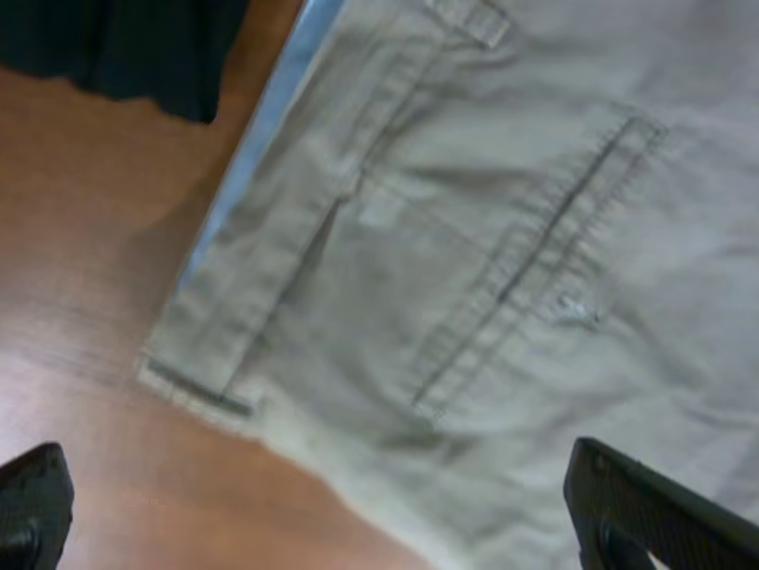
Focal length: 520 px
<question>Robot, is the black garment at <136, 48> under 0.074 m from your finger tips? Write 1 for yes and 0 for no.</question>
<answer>0</answer>
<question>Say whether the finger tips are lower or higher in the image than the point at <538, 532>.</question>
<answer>higher</answer>
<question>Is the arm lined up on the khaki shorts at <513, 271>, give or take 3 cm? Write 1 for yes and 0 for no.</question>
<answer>0</answer>
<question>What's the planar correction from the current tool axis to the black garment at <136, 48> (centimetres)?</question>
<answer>7.1 cm to the left, 6.8 cm up</answer>
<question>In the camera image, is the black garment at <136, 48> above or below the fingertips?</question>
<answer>above</answer>
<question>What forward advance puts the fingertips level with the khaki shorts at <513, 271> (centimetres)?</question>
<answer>12.7 cm</answer>
